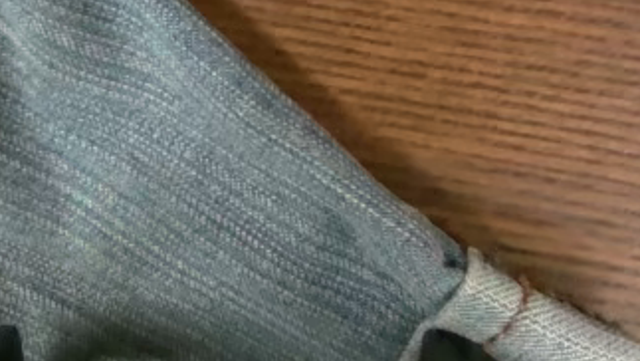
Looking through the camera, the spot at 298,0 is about 9.7 cm away.
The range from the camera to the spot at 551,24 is 9.7 cm.
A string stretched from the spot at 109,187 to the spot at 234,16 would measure 3.3 cm.
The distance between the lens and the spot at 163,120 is 9.7 cm.
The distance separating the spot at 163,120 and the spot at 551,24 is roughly 5.9 cm.
